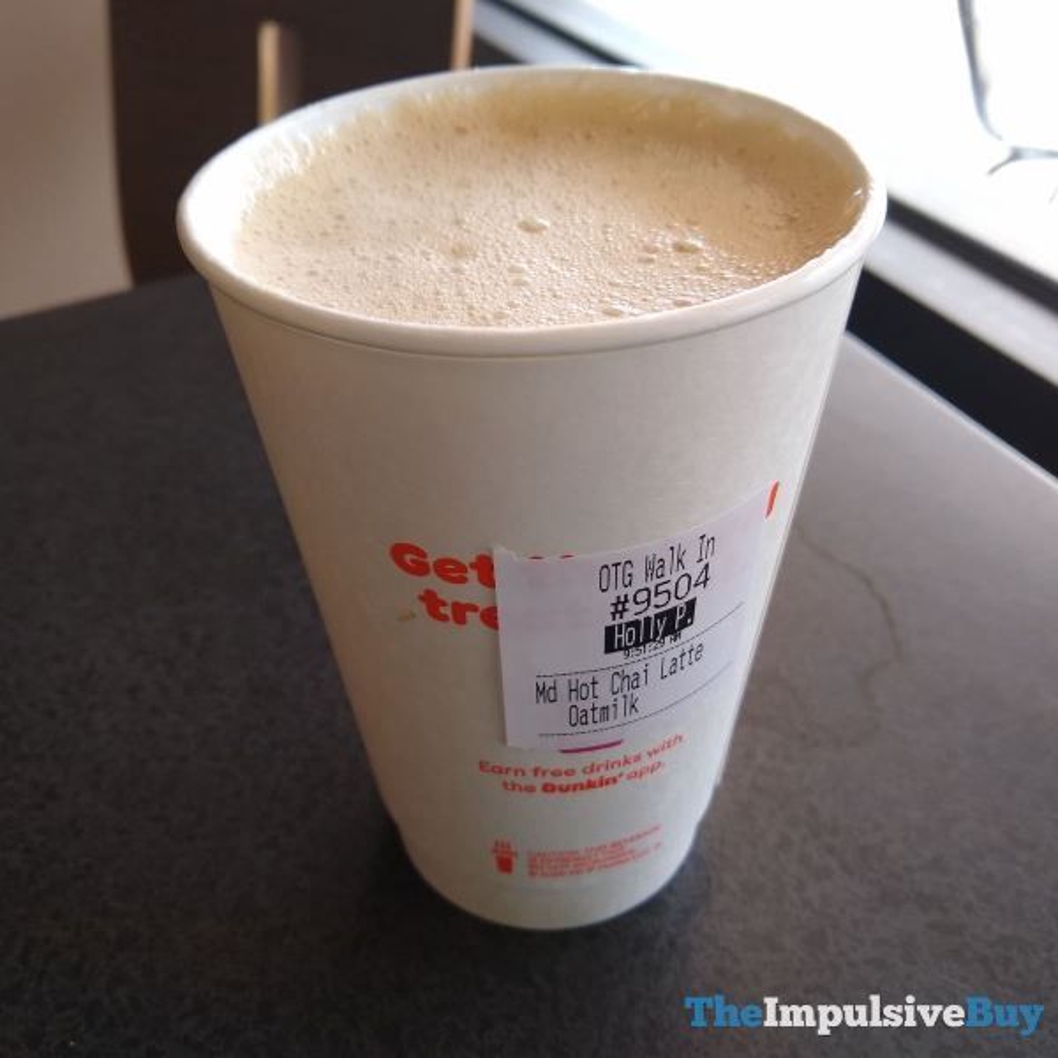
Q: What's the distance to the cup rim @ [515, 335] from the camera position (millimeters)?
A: Looking through the camera, the cup rim @ [515, 335] is about 198mm away.
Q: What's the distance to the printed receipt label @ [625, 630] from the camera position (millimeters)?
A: Looking through the camera, the printed receipt label @ [625, 630] is about 230mm away.
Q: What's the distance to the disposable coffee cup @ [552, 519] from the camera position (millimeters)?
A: Looking through the camera, the disposable coffee cup @ [552, 519] is about 218mm away.
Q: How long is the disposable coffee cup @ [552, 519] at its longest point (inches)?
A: The estimate for the length of the disposable coffee cup @ [552, 519] is 4.9in.
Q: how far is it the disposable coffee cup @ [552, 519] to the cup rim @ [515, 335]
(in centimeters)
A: The distance separating the disposable coffee cup @ [552, 519] and the cup rim @ [515, 335] is roughly 3.1cm.
